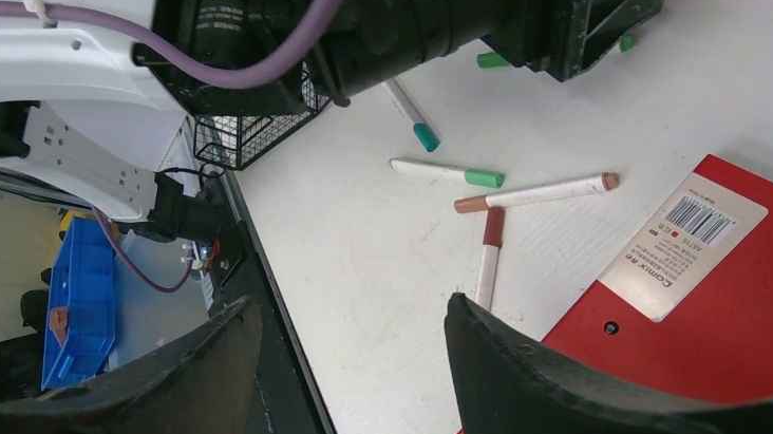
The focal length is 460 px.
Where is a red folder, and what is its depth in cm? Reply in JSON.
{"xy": [709, 346], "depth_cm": 24.1}
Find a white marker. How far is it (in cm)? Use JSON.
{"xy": [594, 184], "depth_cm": 30.6}
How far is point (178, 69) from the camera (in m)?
0.239
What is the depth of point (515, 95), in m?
0.372
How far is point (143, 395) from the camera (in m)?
0.071
